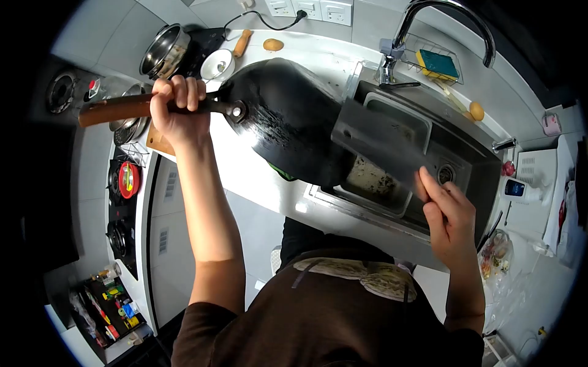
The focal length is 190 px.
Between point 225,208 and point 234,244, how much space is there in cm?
6.3

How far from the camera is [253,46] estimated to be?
51.2cm

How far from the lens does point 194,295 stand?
21.3 centimetres

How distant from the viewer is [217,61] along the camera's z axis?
0.53 m

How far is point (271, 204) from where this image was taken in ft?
1.77

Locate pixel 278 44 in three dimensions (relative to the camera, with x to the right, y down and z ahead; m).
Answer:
(-0.083, -0.467, 0.491)

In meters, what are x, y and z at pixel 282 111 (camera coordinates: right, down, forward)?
(-0.028, -0.095, 0.229)

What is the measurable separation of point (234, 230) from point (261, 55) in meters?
0.56

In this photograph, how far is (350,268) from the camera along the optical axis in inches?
8.72

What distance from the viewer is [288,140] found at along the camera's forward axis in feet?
0.78

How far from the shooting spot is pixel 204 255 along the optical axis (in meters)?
0.26

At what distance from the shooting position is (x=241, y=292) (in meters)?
0.26

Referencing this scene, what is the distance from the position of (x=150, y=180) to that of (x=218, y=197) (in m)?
0.75

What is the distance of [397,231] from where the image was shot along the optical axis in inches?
19.86

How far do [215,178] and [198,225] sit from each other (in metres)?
0.08

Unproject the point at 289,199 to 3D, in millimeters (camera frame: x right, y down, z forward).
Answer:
(-41, 40, 535)

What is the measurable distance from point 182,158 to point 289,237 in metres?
0.55
